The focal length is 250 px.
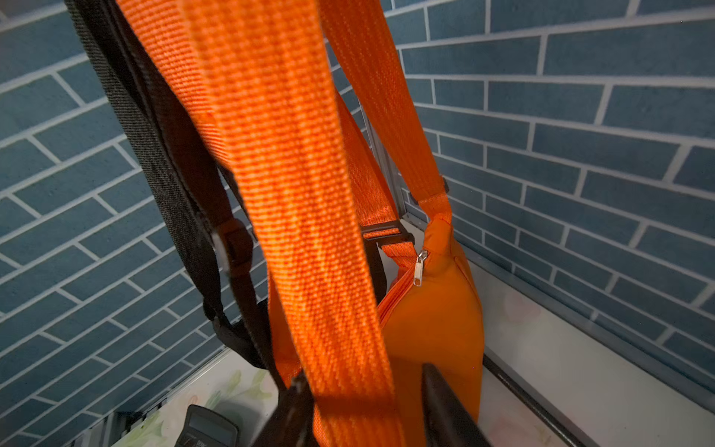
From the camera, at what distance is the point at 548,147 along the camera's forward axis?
11.46 inches

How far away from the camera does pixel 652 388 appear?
0.30 meters

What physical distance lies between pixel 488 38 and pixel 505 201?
20.4 cm

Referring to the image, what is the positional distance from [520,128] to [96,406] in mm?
822

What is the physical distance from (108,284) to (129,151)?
0.672ft

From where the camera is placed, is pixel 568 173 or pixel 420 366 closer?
pixel 420 366

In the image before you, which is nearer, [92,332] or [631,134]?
[631,134]

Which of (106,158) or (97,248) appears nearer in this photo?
(106,158)

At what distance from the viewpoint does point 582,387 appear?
12.37 inches

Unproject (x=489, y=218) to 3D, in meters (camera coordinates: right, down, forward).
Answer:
(0.220, -0.021, 0.430)

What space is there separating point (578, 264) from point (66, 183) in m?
0.69

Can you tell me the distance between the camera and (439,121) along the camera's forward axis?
1.315 ft

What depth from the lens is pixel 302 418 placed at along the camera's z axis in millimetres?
75

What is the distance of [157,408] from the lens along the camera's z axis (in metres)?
0.49

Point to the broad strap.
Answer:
[294, 232]

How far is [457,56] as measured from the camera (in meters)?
0.32

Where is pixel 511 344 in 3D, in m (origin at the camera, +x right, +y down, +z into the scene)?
(0.220, 0.154, 0.368)

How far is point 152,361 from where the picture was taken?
0.49 meters
